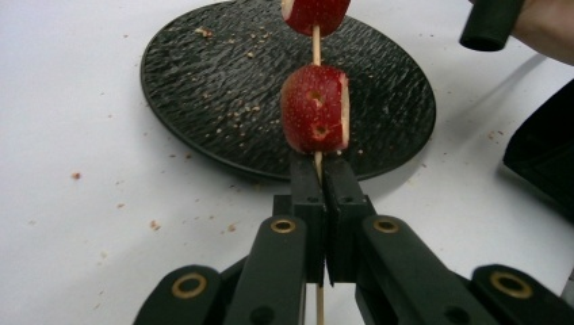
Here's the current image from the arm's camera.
Distance from camera: which is greater, the spot at pixel column 251, row 221 or the spot at pixel column 184, row 69? Reply in plain English.
Measured from the camera, the farther of the spot at pixel column 251, row 221 and the spot at pixel column 184, row 69 is the spot at pixel column 184, row 69.
Distance from camera: which is greater, the spot at pixel column 150, row 44 or the spot at pixel column 276, row 25? Reply in plain English.
Measured from the camera, the farther of the spot at pixel column 150, row 44 and the spot at pixel column 276, row 25 is the spot at pixel column 276, row 25.
Distance from camera: which is greater, the spot at pixel column 283, row 65 or the spot at pixel column 462, row 69? Reply in plain English.
Measured from the camera, the farther of the spot at pixel column 283, row 65 and the spot at pixel column 462, row 69 is the spot at pixel column 462, row 69.
How far is the spot at pixel column 512, row 16 from me, looking through this camera? Reply in plain English.
The spot at pixel column 512, row 16 appears at a camera distance of 155mm.
Next, the distance between the spot at pixel column 251, row 221 and the spot at pixel column 512, row 16. Reply in plain English.
The distance of the spot at pixel column 251, row 221 from the spot at pixel column 512, row 16 is about 177mm.
